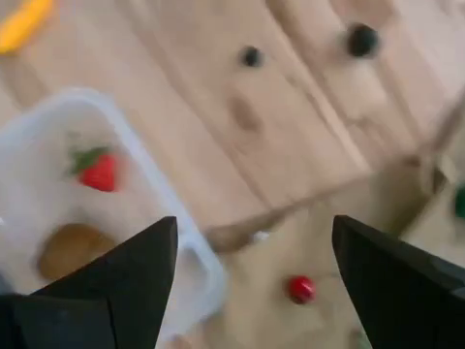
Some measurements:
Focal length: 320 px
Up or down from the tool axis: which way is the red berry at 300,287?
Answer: Down.
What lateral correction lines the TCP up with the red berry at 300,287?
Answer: 4.9 cm right.
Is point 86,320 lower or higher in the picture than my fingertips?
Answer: Lower.
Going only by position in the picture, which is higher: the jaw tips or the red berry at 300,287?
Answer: The jaw tips.
